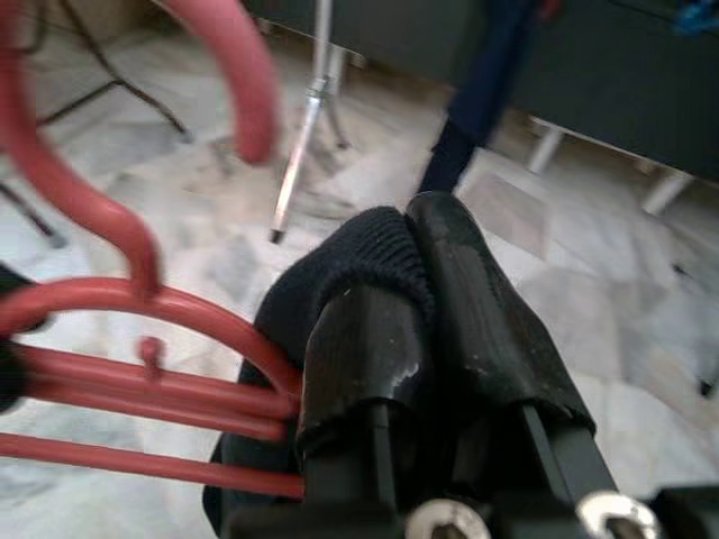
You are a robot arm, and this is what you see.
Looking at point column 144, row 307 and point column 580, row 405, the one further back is point column 144, row 307.
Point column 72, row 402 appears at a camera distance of 5.3 inches.
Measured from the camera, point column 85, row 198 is 3.7 inches away.
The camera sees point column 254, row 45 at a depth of 2.8 inches.
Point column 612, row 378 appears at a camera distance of 38.0 inches.
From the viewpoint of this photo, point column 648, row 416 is 36.5 inches away.
